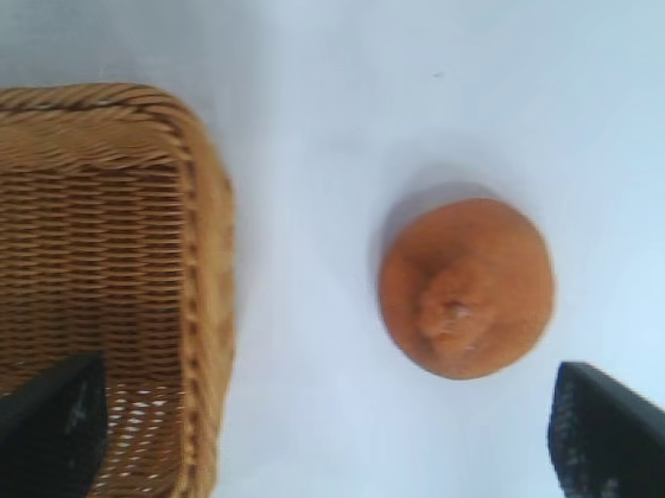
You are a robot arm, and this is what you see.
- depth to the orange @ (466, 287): 29 centimetres
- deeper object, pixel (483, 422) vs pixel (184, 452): Pixel (483, 422)
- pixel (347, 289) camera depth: 33 centimetres
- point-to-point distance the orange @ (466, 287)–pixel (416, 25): 13 centimetres
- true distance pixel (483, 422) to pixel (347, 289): 10 centimetres
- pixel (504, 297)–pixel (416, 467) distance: 11 centimetres
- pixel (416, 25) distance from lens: 30 centimetres
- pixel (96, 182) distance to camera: 34 centimetres
